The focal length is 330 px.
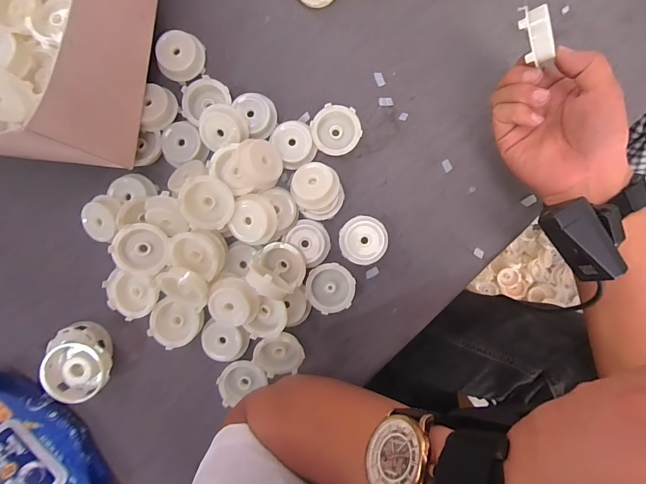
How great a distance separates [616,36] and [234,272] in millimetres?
502

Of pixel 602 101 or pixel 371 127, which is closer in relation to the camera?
pixel 602 101

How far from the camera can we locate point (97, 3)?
26.3 cm

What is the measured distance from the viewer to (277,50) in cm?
38.3

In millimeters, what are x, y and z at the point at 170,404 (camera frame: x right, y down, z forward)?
(-178, 190, 381)

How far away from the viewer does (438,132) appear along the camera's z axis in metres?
0.373

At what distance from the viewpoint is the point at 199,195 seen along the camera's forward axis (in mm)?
331

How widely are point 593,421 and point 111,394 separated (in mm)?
448

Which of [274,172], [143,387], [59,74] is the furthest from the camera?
[143,387]

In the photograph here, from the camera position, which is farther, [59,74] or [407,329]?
[407,329]

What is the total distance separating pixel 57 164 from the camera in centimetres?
37.4

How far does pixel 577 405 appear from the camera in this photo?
0.460ft

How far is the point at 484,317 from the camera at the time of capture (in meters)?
0.417

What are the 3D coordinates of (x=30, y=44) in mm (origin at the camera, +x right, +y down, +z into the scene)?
(-315, -213, 352)

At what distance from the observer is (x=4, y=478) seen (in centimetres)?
34.1

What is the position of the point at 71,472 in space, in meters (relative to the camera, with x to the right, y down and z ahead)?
(-0.280, 0.257, 0.363)

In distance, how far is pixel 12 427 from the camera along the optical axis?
0.358 meters

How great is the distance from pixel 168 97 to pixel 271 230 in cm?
19.1

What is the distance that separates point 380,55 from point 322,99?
83 mm

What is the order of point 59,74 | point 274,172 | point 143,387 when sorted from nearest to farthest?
point 59,74
point 274,172
point 143,387

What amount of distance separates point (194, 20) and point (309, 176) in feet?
0.741

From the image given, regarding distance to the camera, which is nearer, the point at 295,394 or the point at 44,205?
the point at 295,394

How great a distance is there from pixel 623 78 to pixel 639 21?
0.066m
